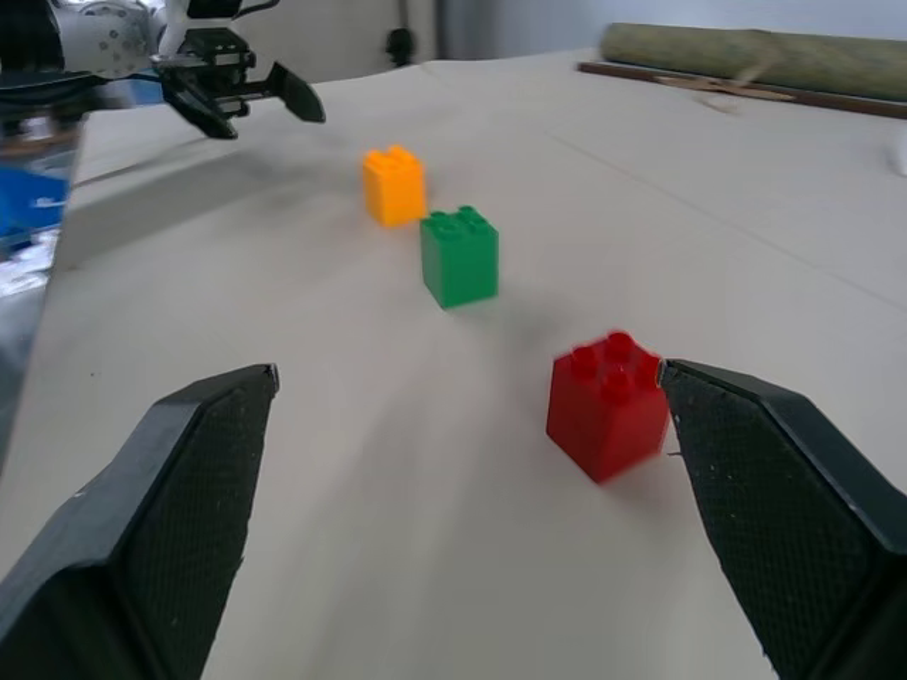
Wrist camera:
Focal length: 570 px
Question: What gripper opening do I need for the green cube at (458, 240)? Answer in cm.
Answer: roughly 3.9 centimeters

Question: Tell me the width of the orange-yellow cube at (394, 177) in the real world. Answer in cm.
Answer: roughly 3.9 centimeters

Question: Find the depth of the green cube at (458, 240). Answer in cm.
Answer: roughly 26.5 centimeters

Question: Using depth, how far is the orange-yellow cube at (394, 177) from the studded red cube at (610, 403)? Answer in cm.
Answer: roughly 22.1 centimeters

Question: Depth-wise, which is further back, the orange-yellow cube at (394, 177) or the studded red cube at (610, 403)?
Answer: the orange-yellow cube

